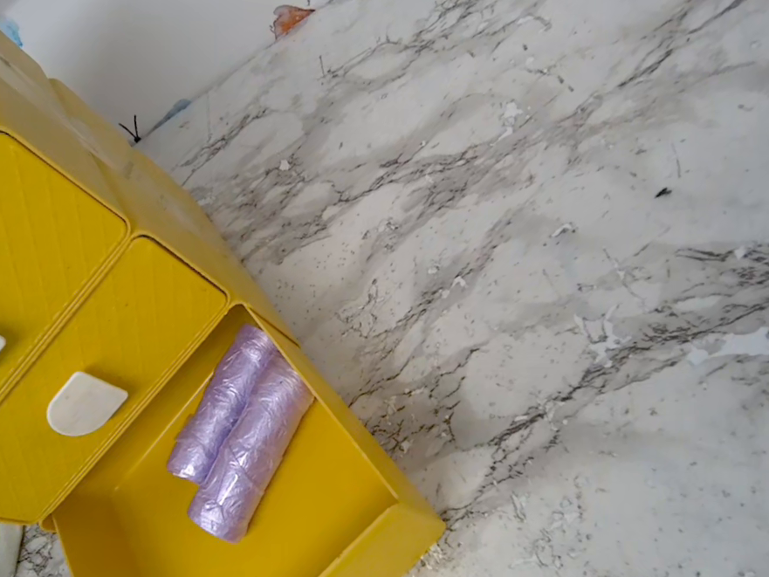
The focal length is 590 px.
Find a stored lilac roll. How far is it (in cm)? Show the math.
Position in the image: (236, 375)
Endpoints: (179, 477), (262, 331)
Apparent span = √((262 − 179)² + (477 − 331)²) = 168 px
Actual span ≈ 9.8 cm
Depth = focal length × actual span / apparent span = 590 × 9.8 / 168 = 34.4 cm
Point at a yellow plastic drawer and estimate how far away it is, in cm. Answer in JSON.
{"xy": [15, 237], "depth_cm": 24.7}
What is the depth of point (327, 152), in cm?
44.9
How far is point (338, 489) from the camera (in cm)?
34.2
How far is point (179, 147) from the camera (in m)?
0.565
